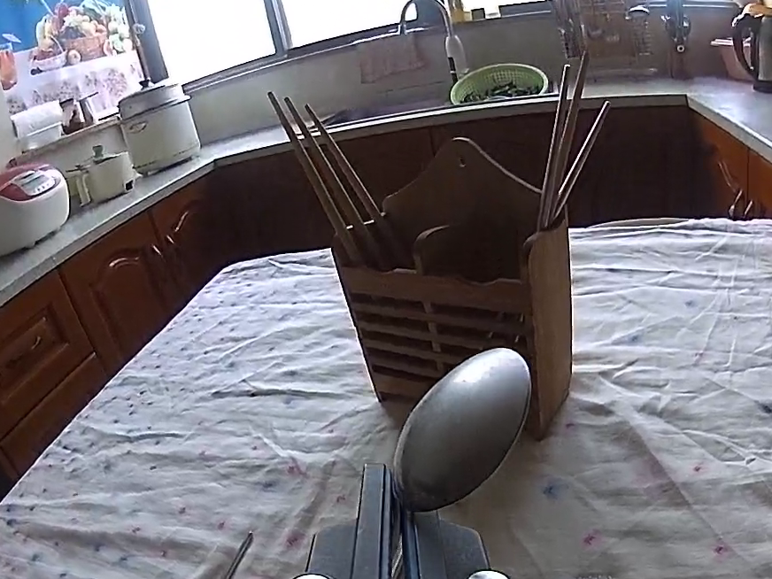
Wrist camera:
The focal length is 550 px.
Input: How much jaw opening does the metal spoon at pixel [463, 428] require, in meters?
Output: 0.021 m
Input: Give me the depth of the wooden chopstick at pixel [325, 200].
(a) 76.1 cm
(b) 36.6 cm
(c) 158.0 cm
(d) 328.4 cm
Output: b
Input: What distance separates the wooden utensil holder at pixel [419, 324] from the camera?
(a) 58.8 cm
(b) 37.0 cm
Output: b
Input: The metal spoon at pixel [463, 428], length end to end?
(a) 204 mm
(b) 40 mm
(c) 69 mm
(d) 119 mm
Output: b
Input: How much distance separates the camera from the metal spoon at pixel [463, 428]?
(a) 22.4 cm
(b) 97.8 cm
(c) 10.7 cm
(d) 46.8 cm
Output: c
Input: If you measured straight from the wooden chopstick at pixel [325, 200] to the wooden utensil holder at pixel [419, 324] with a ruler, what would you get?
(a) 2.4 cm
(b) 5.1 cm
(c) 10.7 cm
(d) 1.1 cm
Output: c
